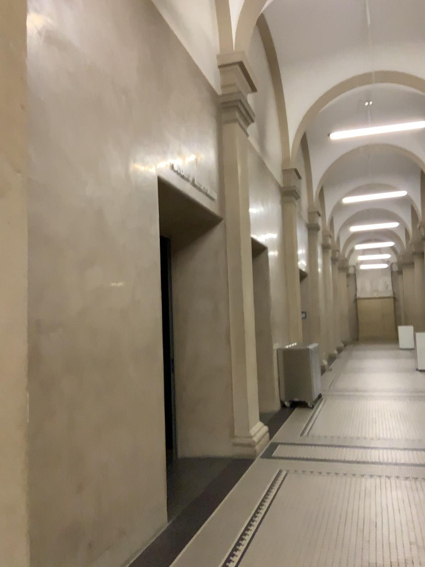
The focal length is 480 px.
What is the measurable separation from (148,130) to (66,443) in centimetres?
245

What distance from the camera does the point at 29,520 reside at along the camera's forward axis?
1.76 meters

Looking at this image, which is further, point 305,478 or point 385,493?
point 305,478

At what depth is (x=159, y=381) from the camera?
3.74m

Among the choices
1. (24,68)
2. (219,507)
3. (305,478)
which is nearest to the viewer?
(24,68)

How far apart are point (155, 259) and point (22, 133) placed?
6.64ft

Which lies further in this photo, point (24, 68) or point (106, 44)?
point (106, 44)

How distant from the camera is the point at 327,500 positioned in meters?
3.91

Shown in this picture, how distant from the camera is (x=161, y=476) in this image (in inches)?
144

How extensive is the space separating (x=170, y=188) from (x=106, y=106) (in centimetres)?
116

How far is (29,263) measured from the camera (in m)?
2.36

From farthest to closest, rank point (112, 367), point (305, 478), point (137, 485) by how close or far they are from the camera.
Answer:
point (305, 478) > point (137, 485) > point (112, 367)

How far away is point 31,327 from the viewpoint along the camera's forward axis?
2.36 meters

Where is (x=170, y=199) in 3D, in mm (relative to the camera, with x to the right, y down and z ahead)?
(-405, -779, 4496)

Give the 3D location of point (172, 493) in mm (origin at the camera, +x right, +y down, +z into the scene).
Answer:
(-353, 1837, 4125)

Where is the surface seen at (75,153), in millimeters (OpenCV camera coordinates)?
(-813, -759, 2801)

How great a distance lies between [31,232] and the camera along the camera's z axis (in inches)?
94.1

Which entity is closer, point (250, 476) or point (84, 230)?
point (84, 230)

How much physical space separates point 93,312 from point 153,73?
2.24 m

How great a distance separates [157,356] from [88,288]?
1076 mm

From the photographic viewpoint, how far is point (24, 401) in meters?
1.74

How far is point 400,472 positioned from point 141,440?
2.68 metres

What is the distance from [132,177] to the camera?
350 centimetres
